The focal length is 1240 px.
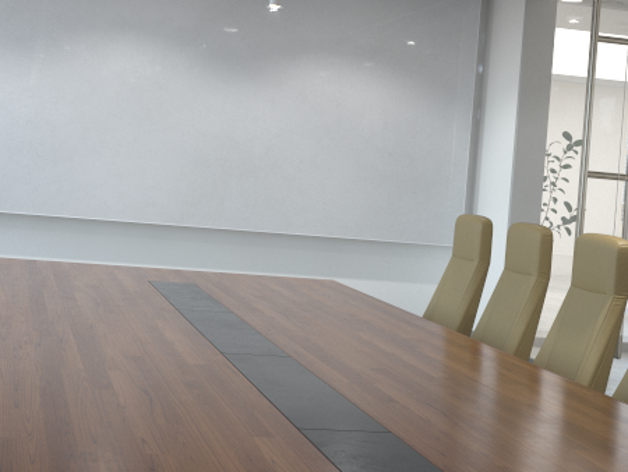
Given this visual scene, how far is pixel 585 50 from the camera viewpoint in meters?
9.88

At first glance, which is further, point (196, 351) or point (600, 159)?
point (600, 159)

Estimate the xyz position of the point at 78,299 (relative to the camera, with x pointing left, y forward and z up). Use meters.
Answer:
(1.09, 5.74, -0.29)

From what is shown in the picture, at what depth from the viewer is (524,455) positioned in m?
3.28

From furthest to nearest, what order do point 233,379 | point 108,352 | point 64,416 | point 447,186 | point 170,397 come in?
point 447,186 → point 108,352 → point 233,379 → point 170,397 → point 64,416

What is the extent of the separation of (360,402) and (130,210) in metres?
7.61

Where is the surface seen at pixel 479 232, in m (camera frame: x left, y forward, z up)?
(-0.94, 7.11, 0.02)

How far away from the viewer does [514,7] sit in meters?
11.4

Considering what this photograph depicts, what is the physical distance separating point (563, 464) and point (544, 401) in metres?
0.92

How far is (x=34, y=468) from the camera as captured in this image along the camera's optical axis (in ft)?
8.84

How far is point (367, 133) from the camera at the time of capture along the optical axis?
38.3 feet

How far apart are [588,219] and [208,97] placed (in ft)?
12.0

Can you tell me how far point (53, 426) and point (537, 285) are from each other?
3682 millimetres

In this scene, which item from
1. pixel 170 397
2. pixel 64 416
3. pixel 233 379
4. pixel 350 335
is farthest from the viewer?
pixel 350 335

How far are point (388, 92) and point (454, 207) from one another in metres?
1.27

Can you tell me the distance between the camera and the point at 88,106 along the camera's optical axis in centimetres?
1101

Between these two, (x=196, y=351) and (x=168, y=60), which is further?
(x=168, y=60)

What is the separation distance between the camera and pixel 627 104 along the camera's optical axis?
30.1 ft

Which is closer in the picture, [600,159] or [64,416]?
[64,416]

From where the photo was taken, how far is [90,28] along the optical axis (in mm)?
10967

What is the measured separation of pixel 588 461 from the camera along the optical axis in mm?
3288

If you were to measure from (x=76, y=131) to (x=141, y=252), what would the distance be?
50.3 inches

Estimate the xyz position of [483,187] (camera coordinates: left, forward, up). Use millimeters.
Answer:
(-1619, 11889, 466)
